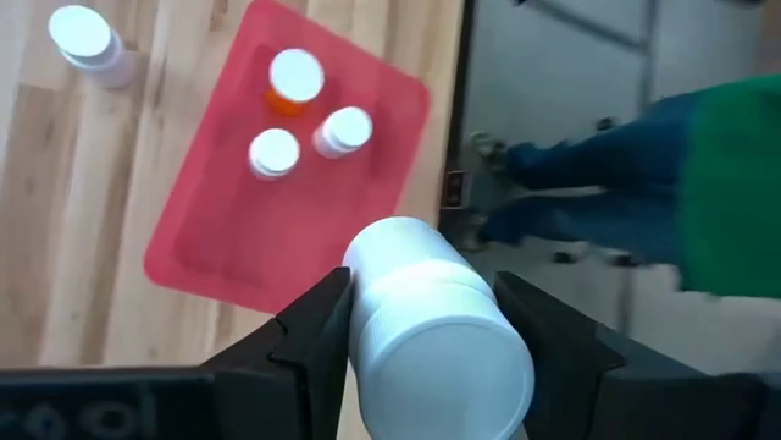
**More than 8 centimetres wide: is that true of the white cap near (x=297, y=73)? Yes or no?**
No.

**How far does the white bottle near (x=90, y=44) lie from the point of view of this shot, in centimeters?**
About 28.1 centimetres.

